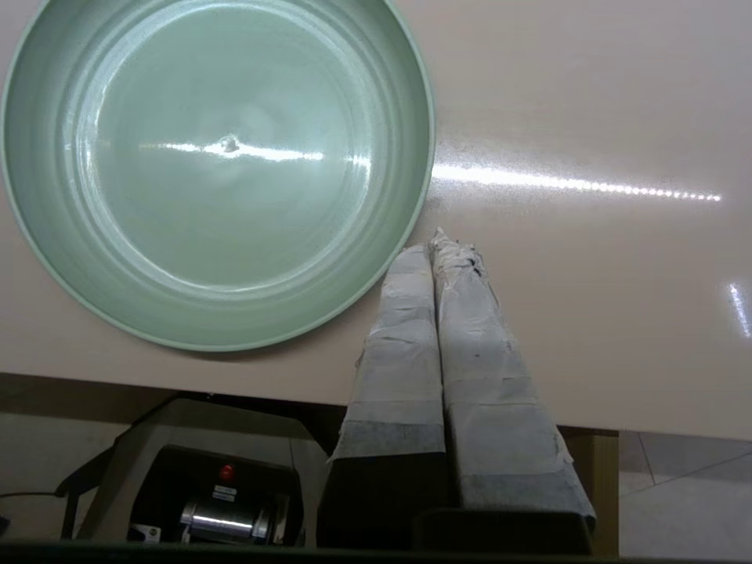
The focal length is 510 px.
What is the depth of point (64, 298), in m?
0.259
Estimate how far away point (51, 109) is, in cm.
24.8
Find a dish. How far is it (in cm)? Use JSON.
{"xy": [218, 165], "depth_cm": 26.5}
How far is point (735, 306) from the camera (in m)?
0.265
